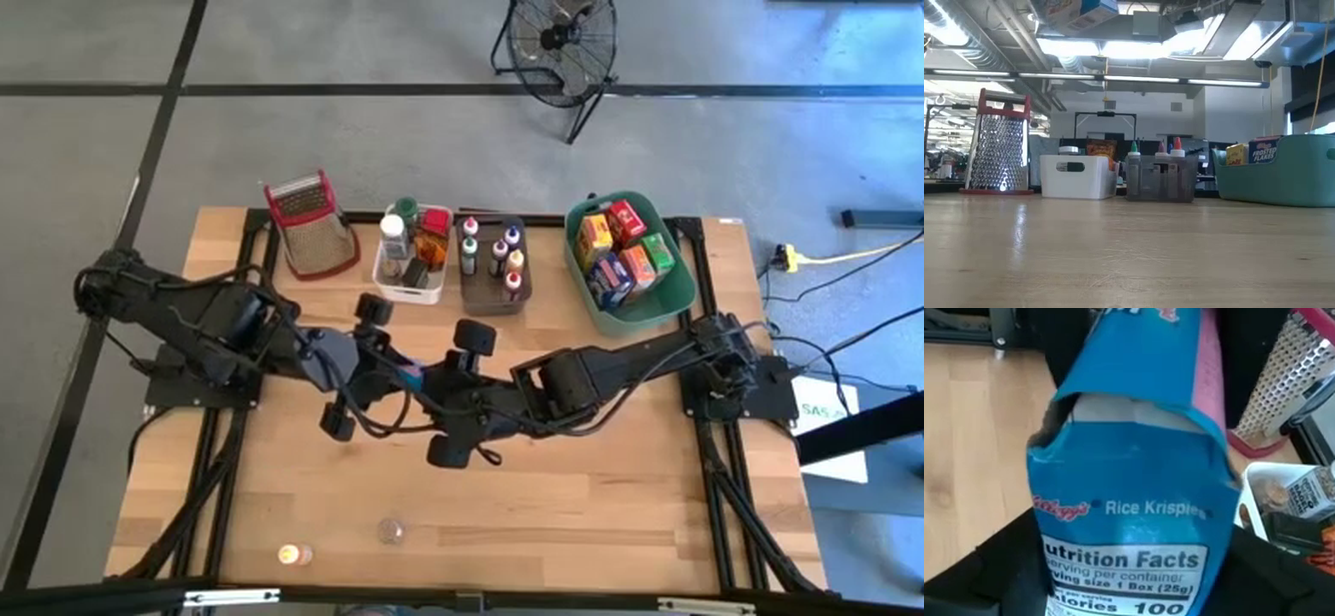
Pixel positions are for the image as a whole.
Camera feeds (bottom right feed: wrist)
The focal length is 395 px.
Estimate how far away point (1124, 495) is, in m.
0.069
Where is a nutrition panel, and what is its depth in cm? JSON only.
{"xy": [1113, 570], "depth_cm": 7.7}
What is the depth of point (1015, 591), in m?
0.066
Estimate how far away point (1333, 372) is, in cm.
44.6
